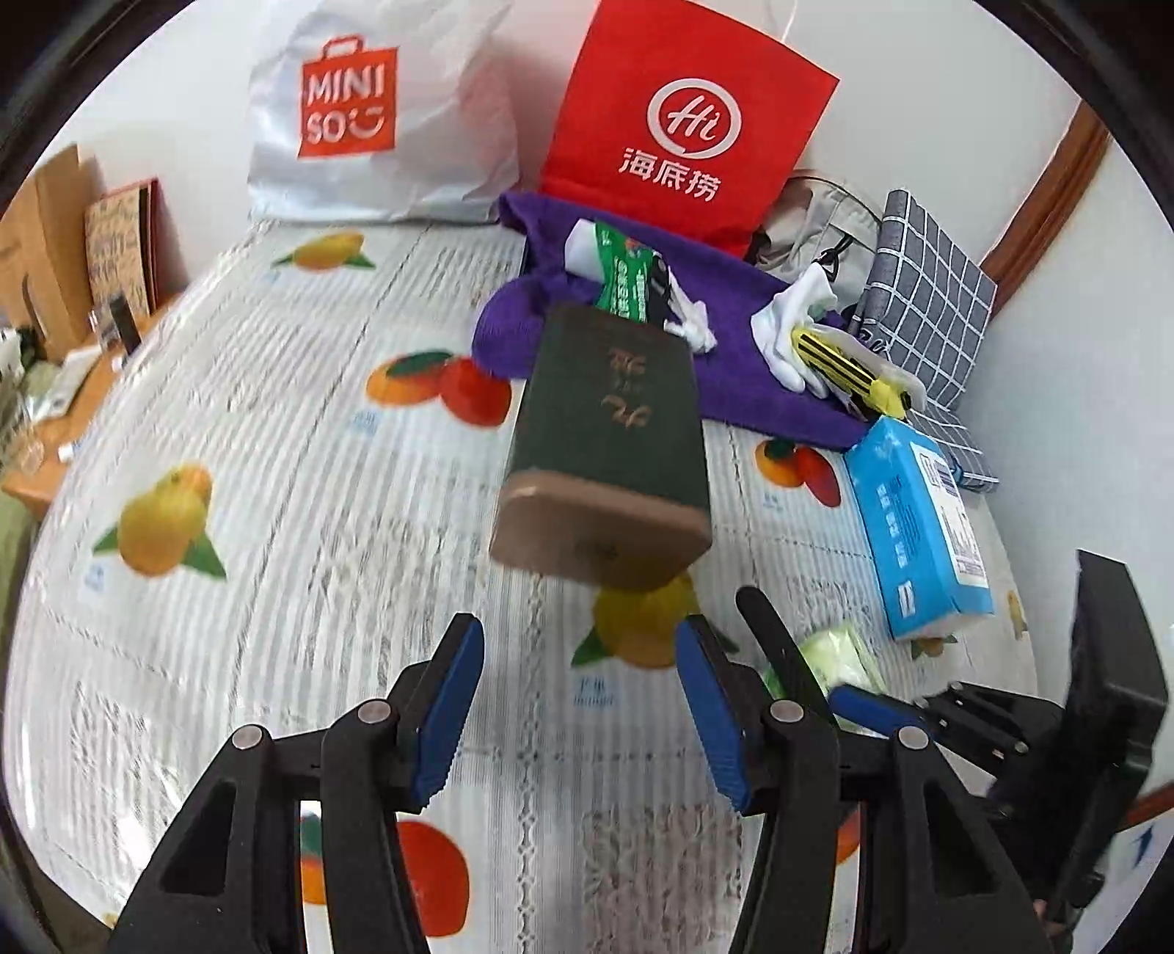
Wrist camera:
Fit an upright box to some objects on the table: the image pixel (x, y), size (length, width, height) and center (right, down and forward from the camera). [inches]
1. dark green box: [605, 482]; [4.5, 3.1, 2.5]; [0.2, -0.5, 8.2] in

